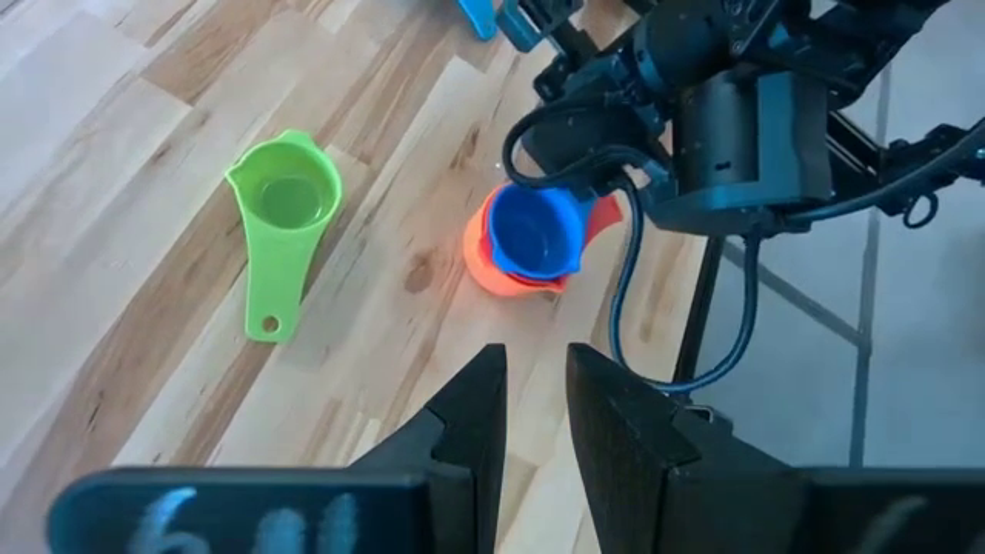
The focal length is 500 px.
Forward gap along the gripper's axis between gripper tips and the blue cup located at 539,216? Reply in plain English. The forward distance from the fingertips along the tool axis to the blue cup located at 539,216 is 25.6 cm.
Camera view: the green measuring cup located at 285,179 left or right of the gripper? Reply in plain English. In this image, the green measuring cup located at 285,179 sits on the gripper's left.
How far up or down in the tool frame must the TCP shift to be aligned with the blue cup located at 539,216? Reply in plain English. For the arm to point straight at the blue cup located at 539,216, its up/down shift in gripper coordinates is 2.3 cm down.
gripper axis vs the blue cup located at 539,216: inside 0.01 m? No.
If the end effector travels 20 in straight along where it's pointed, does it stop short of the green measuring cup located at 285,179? No.
